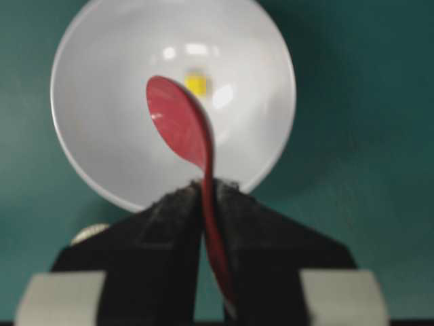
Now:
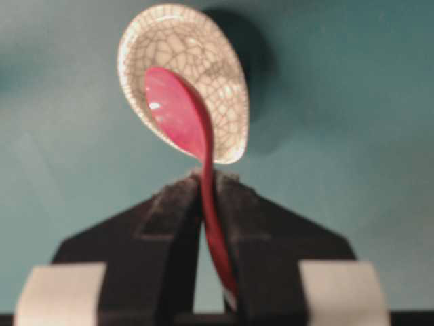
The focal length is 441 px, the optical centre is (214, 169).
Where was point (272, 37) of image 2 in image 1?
hidden
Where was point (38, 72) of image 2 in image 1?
out of view
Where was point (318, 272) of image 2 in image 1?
on the gripper
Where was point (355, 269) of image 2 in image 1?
on the gripper
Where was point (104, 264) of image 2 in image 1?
on the gripper
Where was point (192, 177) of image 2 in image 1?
on the gripper
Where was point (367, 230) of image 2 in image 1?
out of view
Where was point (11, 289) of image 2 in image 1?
out of view
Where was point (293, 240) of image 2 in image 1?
on the gripper
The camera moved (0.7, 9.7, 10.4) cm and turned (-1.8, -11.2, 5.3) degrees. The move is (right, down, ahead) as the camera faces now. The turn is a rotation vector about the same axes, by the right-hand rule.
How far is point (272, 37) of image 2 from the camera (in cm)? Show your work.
Match in image 1: hidden, so can't triangulate
Depth by eye: about 23.9 cm
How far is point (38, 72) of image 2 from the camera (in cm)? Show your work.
Match in image 1: out of view, so can't triangulate
Depth by eye: about 27.4 cm
